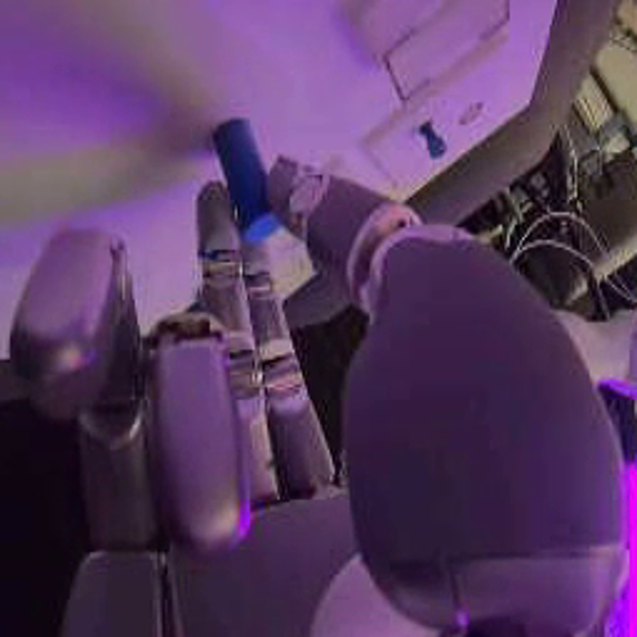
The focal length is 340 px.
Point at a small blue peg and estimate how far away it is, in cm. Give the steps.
Position in the image: (241, 173)
Opposite edges: (227, 120), (264, 237)
Size in pixels = sqrt((264 - 227)^2 + (237 - 120)^2) = 123 px
True size ≈ 4.3 cm
Distance = focal length * true size / size in pixels = 340 * 4.3 / 123 = 11.9 cm
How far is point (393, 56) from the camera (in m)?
0.127
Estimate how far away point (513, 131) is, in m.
0.366
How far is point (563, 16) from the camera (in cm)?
19.2
